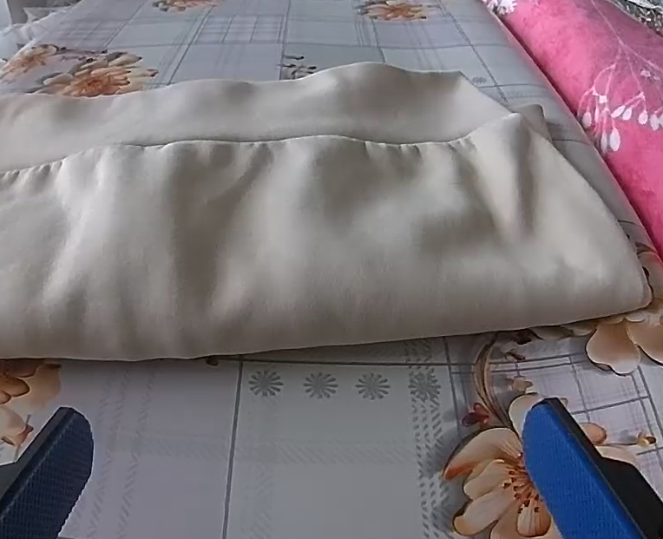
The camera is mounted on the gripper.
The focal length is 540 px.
So how far away from us is the surface at 508,3 in this picture?
=> Approx. 69.3 cm
am i right that the surface at 627,113 is further from camera than the surface at 73,283
Reply YES or NO.
=> YES
Estimate depth: the garment at 224,246.
=> Approx. 24.9 cm
